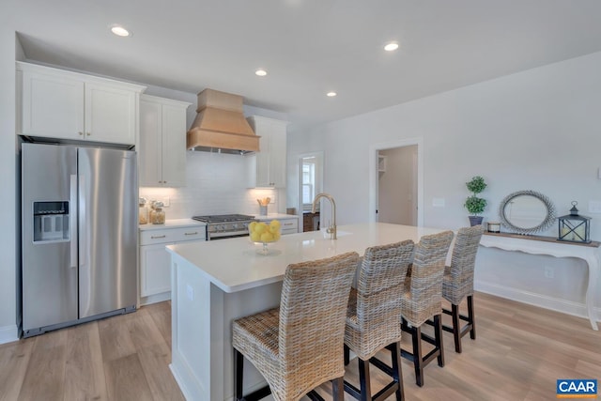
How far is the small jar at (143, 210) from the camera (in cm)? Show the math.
Edge pixels: (143, 197), (143, 224)
Actual size ≈ 33.6 cm
Size in pixels = 224 − 197 = 27 px
Focal length ≈ 280 px
Distance from the camera = focal length × actual size / size in pixels = 280 × 33.6 / 27 = 348.4 cm
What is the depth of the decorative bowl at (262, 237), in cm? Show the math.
Edge pixels: (264, 221), (264, 254)
Actual size ≈ 20.7 cm
Size in pixels = 254 − 221 = 33 px
Distance from the camera = focal length × actual size / size in pixels = 280 × 20.7 / 33 = 175.6 cm
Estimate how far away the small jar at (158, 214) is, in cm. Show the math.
Edge pixels: (157, 201), (157, 224)
Actual size ≈ 29.1 cm
Size in pixels = 224 − 201 = 23 px
Distance from the camera = focal length × actual size / size in pixels = 280 × 29.1 / 23 = 354.3 cm
